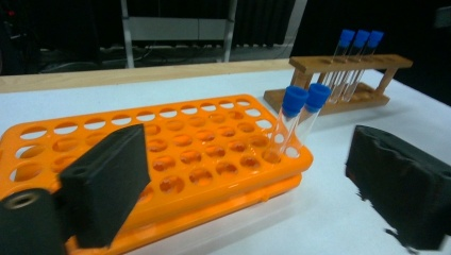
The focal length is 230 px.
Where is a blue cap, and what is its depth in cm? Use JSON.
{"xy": [296, 94], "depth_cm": 16.3}
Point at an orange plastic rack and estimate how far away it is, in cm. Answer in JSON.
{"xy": [213, 176], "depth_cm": 17.9}
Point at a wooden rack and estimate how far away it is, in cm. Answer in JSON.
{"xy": [368, 98], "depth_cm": 42.2}
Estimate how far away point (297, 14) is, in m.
2.593
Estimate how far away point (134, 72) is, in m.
0.442
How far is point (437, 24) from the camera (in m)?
0.315
